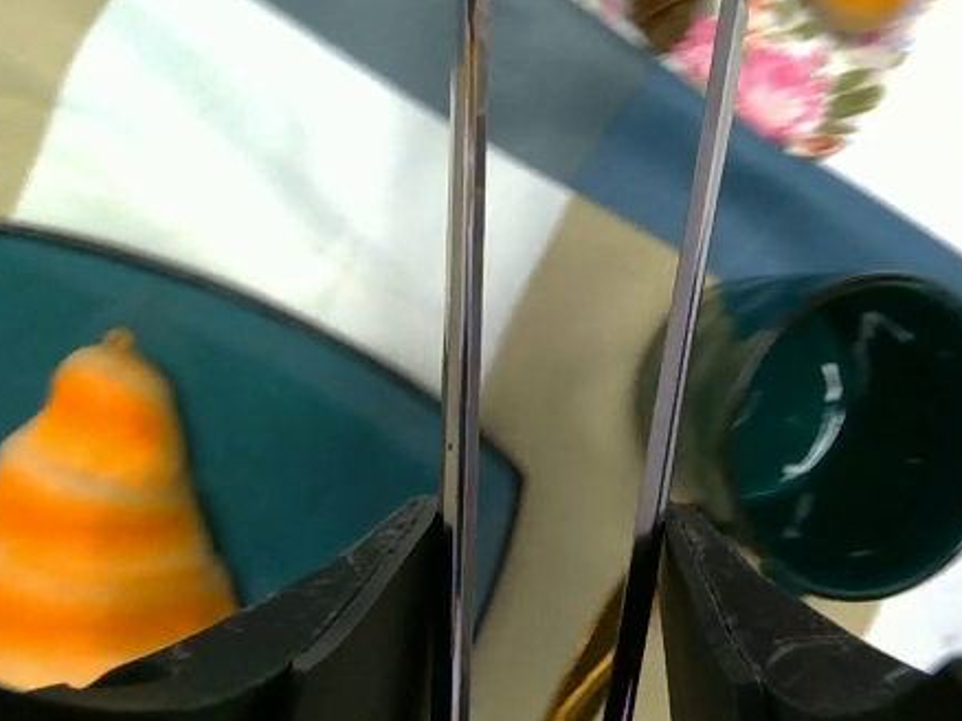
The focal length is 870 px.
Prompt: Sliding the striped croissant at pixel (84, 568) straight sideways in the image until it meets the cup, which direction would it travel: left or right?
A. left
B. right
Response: B

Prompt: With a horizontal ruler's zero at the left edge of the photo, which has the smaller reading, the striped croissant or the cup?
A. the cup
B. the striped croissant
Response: B

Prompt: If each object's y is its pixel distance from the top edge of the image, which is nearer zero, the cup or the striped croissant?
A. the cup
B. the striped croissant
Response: A

